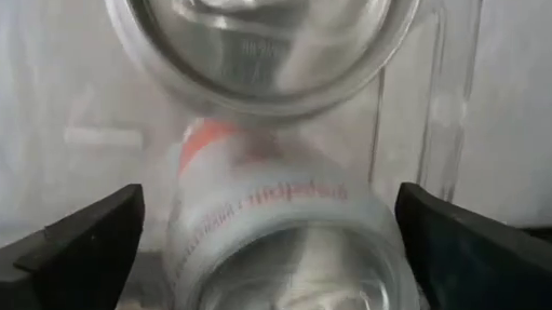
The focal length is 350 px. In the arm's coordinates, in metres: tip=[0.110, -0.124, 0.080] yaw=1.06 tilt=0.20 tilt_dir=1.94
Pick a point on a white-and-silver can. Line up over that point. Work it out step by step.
White-and-silver can: at (285, 264)
Spot straight below the gripper: (273, 203)
Gap right in the picture ≈ -0.002 m
Gap up in the picture ≈ -0.006 m
Picture right, in the arm's axes = (cos(yaw), sin(yaw)) = (cos(1.06), sin(1.06)) = (0.489, 0.872)
Picture up, in the arm's axes = (-sin(yaw), cos(yaw)) = (-0.872, 0.489)
Move = gap right × picture right + gap up × picture up = -0.002 × (0.489, 0.872) + (-0.006) × (-0.872, 0.489) = (0.004, -0.005) m
New position = tip + move = (0.110, -0.124) + (0.004, -0.005) = (0.114, -0.129) m
Distance to move = √(0.004² + (-0.005)²) = 0.006 m
Lined up to begin with (within 0.02 m)? 0.006 < 0.02, so yes
